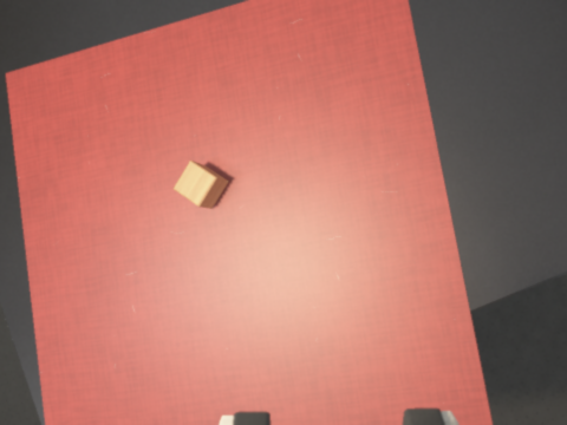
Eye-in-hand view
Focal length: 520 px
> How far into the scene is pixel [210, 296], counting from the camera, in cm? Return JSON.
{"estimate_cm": 45.0}
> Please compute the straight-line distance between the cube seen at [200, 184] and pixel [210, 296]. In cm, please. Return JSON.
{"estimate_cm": 9.8}
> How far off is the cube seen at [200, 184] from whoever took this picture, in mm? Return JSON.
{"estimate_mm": 428}
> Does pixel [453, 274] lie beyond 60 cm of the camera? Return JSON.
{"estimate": false}
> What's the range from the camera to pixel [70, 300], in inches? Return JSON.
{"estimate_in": 19.1}
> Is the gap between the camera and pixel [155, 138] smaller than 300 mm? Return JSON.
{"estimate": false}
